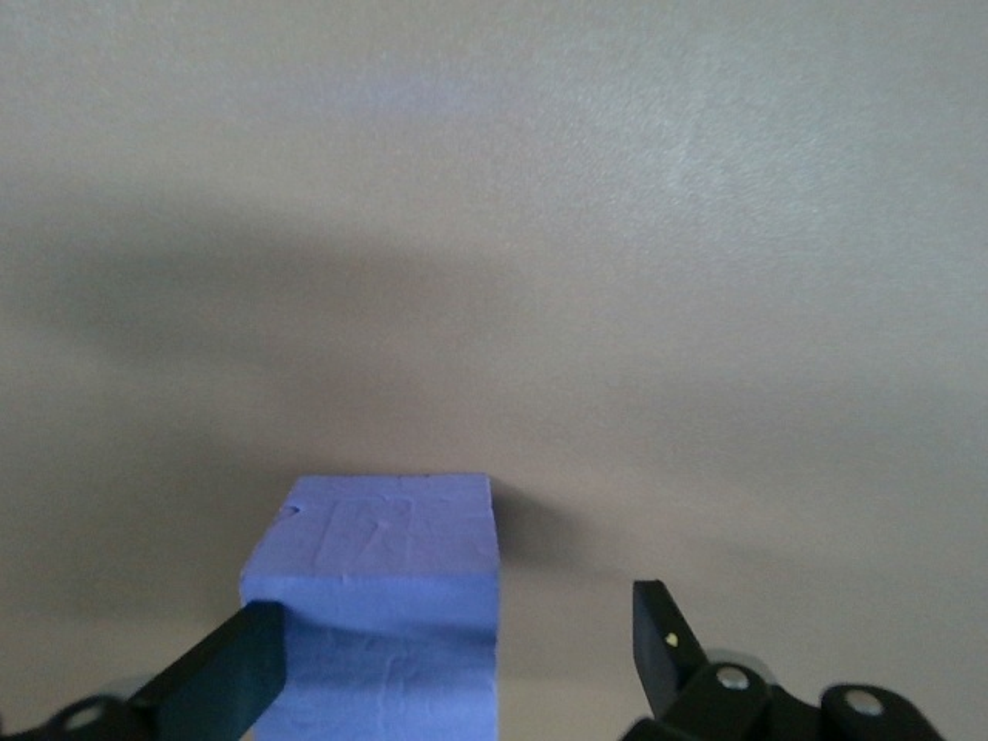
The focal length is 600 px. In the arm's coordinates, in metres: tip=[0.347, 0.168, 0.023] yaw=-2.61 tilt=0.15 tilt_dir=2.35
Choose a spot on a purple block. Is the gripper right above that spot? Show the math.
Purple block: at (378, 595)
Where the gripper would land: (458, 590)
Gap right in the image ≈ -0.018 m
Gap up in the image ≈ 0.015 m
Image right, in the arm's axes = (cos(yaw), sin(yaw)) = (cos(-2.61), sin(-2.61)) = (-0.862, -0.507)
Image up, in the arm's axes = (-sin(yaw), cos(yaw)) = (0.507, -0.862)
Move = gap right · image right + gap up · image up = -0.018 · (-0.862, -0.507) + 0.015 · (0.507, -0.862) = (0.023, -0.004) m
Target = tip + move = (0.347, 0.168) + (0.023, -0.004) = (0.370, 0.164) m
Length of the move = √(0.023² + (-0.004)²) = 0.023 m
Lined up (within 0.02 m)? 0.023 ≥ 0.02, so no
